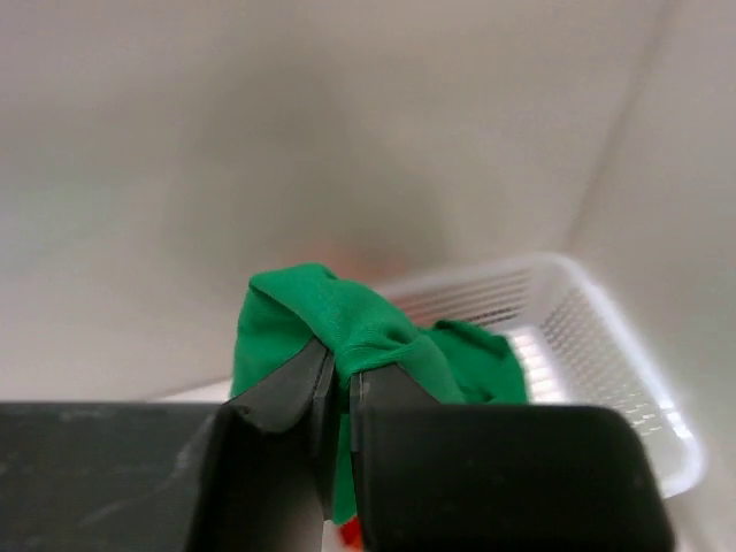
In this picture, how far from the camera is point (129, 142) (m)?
0.313 metres
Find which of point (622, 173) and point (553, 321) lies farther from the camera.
point (553, 321)
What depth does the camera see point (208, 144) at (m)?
0.331 metres
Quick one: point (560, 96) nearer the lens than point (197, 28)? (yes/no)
no
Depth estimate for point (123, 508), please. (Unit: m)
0.031 metres
